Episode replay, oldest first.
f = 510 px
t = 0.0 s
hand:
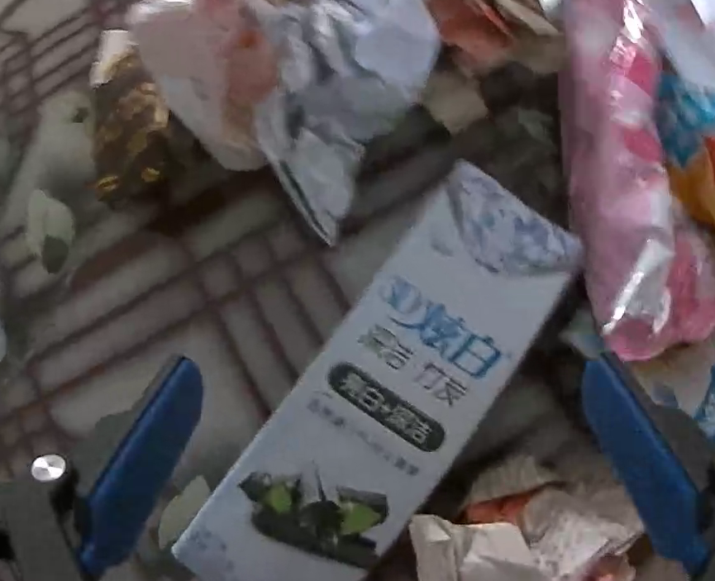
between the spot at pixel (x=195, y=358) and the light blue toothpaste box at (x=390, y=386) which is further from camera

The spot at pixel (x=195, y=358)

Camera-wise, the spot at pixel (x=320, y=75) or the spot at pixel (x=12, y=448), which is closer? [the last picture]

The spot at pixel (x=320, y=75)

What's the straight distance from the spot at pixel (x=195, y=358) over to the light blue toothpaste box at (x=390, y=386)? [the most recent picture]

79mm

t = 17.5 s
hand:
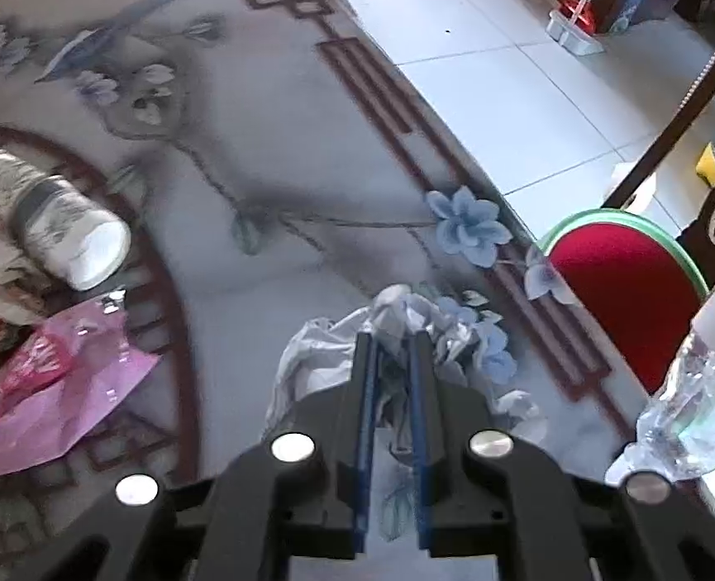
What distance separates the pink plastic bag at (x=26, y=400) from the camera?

211mm

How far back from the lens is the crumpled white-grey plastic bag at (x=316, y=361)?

161mm

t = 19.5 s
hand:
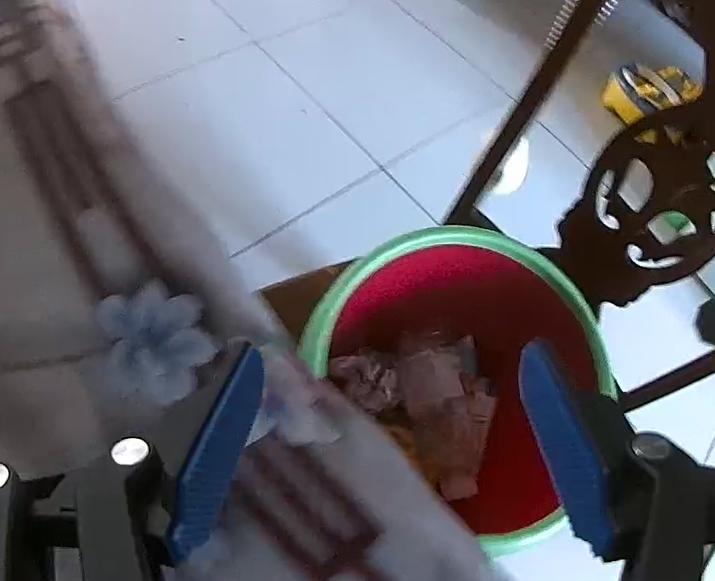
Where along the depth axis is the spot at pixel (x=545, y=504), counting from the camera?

347mm

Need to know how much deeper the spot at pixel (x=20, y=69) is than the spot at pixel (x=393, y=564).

76mm

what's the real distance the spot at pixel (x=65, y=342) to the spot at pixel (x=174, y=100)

1211mm

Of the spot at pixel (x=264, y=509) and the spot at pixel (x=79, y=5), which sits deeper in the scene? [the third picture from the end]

The spot at pixel (x=79, y=5)

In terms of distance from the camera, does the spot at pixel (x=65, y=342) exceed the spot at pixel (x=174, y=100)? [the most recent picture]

No

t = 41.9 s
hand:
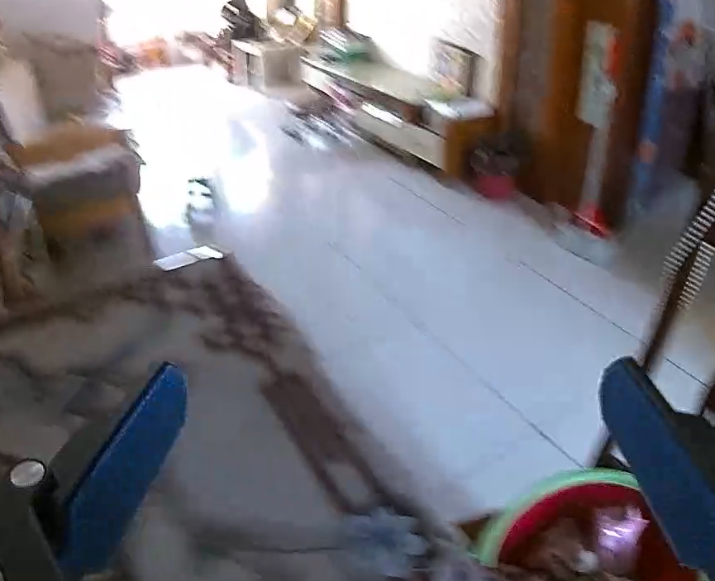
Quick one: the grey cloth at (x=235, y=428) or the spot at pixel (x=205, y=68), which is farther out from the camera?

The spot at pixel (x=205, y=68)

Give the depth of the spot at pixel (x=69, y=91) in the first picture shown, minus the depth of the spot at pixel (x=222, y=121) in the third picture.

-1051mm

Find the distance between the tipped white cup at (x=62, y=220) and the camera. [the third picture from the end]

236mm

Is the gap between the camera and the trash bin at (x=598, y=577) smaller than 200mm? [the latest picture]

No

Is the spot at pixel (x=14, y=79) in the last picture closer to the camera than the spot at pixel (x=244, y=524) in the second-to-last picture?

No

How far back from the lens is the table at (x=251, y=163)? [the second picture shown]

337mm

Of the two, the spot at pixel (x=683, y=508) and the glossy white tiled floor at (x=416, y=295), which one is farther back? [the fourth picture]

The glossy white tiled floor at (x=416, y=295)

